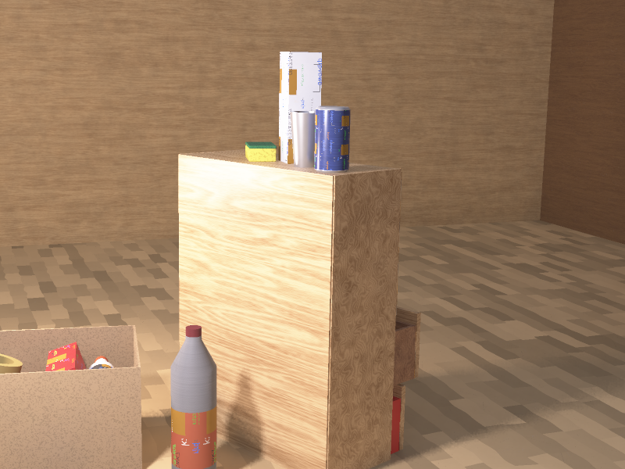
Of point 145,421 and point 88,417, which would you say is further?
point 145,421

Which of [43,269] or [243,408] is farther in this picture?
[43,269]

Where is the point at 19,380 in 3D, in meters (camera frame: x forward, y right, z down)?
(1.802, -0.558, 0.278)

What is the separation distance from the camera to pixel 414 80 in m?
4.598

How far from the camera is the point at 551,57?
4.845 metres

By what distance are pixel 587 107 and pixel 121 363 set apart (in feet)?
10.352

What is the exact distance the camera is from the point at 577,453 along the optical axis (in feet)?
6.638

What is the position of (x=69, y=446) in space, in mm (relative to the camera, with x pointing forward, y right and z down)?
(1846, -476, 415)

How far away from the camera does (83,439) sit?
6.070 feet

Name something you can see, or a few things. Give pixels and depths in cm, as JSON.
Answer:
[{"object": "sponge", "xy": [261, 152], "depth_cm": 193.6}, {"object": "bottle", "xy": [193, 405], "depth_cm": 179.0}]

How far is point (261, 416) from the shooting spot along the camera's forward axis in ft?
6.420

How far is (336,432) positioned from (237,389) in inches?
10.65

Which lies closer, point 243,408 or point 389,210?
point 389,210

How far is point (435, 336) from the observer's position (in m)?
2.861

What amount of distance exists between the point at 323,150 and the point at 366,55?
9.235 feet

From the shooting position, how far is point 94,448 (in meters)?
1.858

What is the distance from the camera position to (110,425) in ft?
6.092

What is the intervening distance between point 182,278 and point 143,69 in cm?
223.1
